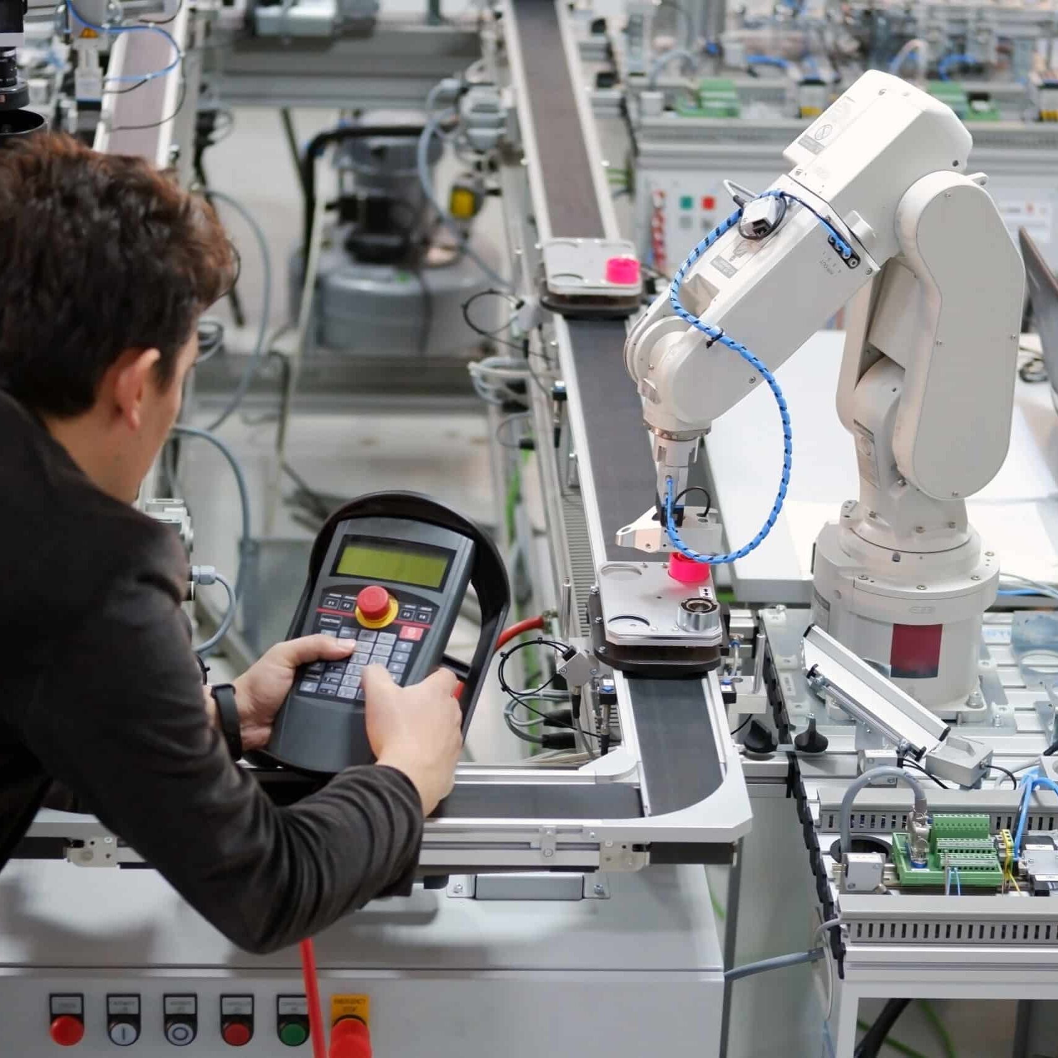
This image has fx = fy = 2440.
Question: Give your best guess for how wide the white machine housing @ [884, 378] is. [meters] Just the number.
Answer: 0.33

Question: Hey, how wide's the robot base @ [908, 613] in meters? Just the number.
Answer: 0.15

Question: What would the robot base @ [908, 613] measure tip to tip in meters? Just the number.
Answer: 0.22

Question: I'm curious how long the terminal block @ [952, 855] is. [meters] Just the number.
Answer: 0.08

